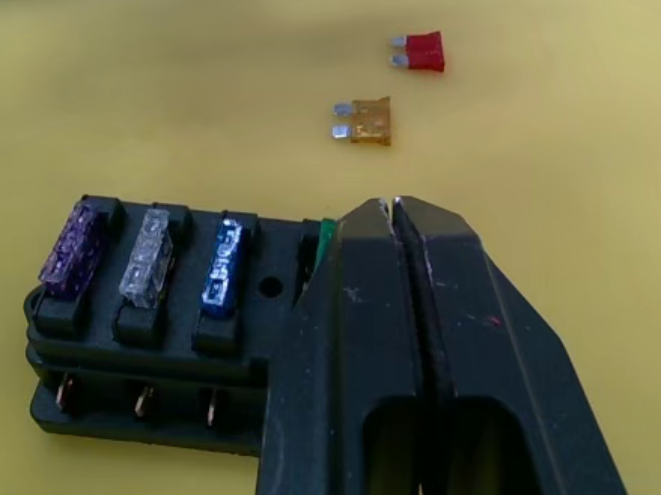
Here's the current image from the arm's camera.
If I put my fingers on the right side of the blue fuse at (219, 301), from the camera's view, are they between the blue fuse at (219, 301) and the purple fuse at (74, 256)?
no

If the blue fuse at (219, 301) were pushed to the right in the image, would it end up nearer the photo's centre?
yes

